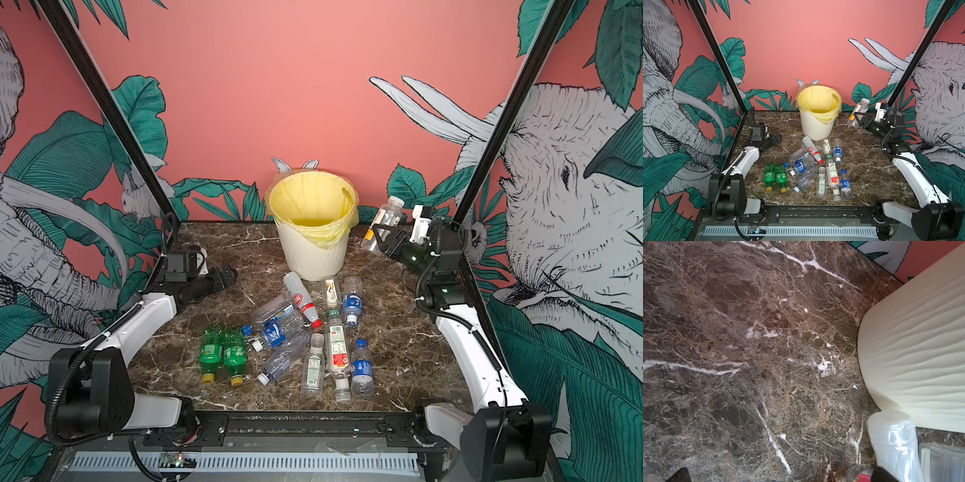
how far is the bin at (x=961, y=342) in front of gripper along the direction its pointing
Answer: 11.1 cm.
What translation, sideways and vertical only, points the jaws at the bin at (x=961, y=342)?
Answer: Right 17.9 cm, up 3.2 cm.
